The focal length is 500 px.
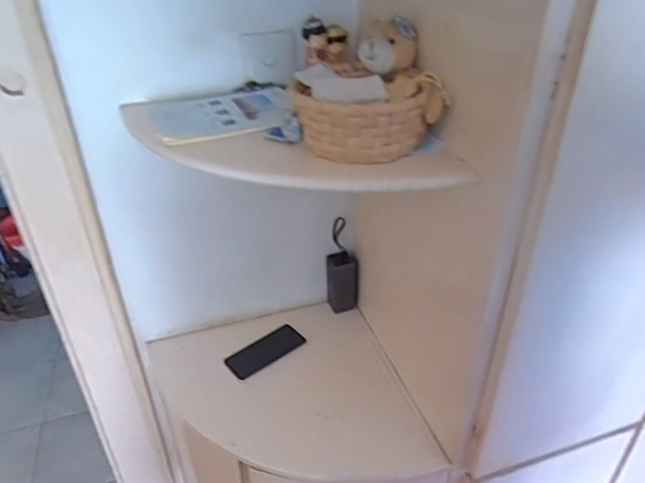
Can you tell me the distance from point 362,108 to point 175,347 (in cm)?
67.3

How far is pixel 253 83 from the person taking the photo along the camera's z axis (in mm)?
827

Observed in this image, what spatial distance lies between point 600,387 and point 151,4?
90.0 centimetres

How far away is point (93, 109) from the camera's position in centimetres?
83.1

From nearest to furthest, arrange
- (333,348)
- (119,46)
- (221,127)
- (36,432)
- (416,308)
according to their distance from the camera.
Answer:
(221,127), (119,46), (333,348), (416,308), (36,432)

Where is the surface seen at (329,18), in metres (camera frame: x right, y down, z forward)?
(0.013, -0.359, 0.799)

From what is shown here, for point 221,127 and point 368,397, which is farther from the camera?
point 368,397

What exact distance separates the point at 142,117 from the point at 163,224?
0.294 m

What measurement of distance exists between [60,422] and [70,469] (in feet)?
0.684

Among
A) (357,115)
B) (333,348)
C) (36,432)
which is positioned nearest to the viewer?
(357,115)

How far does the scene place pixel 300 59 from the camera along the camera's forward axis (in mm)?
785

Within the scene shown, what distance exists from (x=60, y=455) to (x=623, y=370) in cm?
163.1

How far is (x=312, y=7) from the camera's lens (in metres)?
0.770

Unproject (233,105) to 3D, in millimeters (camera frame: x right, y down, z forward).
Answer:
(-131, -201, 740)

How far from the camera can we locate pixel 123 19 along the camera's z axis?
767 millimetres

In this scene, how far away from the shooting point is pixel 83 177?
0.794 metres

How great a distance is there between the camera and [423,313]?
44.74 inches

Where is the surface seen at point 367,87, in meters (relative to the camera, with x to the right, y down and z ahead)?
(0.057, -0.196, 0.631)

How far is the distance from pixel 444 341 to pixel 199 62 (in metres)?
0.794

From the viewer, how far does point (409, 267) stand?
3.538 ft

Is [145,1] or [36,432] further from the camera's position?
[36,432]

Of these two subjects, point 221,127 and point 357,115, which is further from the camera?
point 221,127

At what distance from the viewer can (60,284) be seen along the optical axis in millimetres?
898
